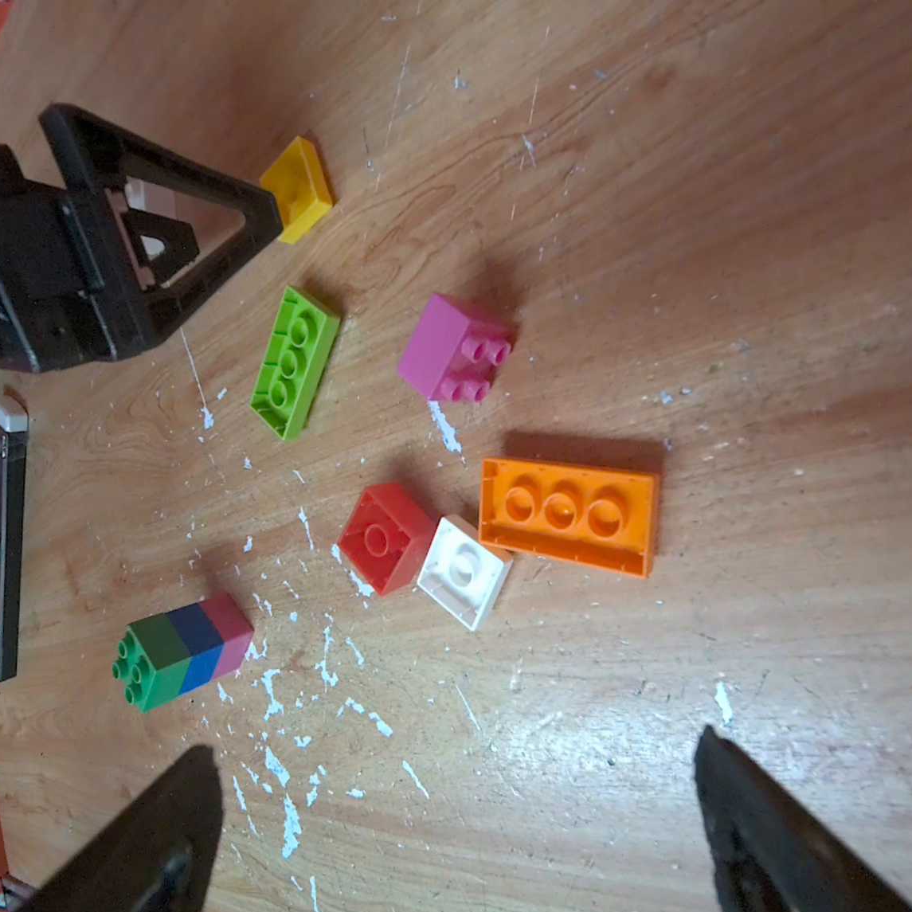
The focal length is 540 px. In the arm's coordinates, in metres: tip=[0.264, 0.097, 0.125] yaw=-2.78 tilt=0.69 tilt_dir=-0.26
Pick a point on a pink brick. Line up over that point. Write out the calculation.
Pink brick: at (462, 340)
Spot straight below the gripper: (643, 597)
Gap right in the picture ≈ -0.055 m
Gap up in the picture ≈ 0.084 m
Picture right, in the arm's axes = (cos(yaw), sin(yaw)) = (cos(-2.78), sin(-2.78)) = (-0.935, -0.354)
Picture up, in the arm's axes = (-sin(yaw), cos(yaw)) = (0.354, -0.935)
Move = gap right · picture right + gap up · picture up = -0.055 · (-0.935, -0.354) + 0.084 · (0.354, -0.935) = (0.081, -0.059) m
Goal = tip + move = (0.264, 0.097) + (0.081, -0.059) = (0.345, 0.038) m
Length of the move = √(0.081² + (-0.059)²) = 0.100 m
Lined up already (within 0.02 m)? 0.100 ≥ 0.02, so no
